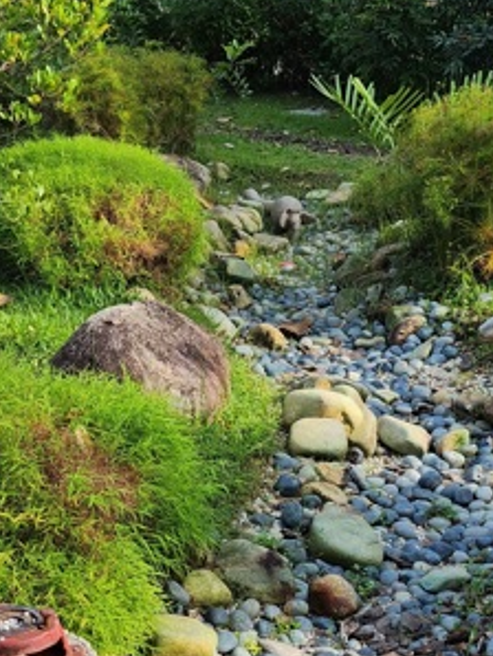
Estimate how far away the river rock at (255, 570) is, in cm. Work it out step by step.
Edges: (215, 557), (296, 590)
Actual size ≈ 28.8 cm
Apparent size = sqrt((296 - 215)^2 + (590 - 557)^2) = 87 px
Focal length ≈ 1410 px
Distance = focal length * actual size / apparent size = 1410 * 28.8 / 87 = 466.8 cm
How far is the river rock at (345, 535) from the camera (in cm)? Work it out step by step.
Edges: (306, 541), (383, 541)
Actual size ≈ 27.1 cm
Apparent size = 383 - 306 = 77 px
Distance = focal length * actual size / apparent size = 1410 * 27.1 / 77 = 496.2 cm
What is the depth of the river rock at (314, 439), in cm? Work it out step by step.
Edges: (287, 439), (349, 439)
Actual size ≈ 24.8 cm
Apparent size = 349 - 287 = 62 px
Distance = focal length * actual size / apparent size = 1410 * 24.8 / 62 = 564.0 cm
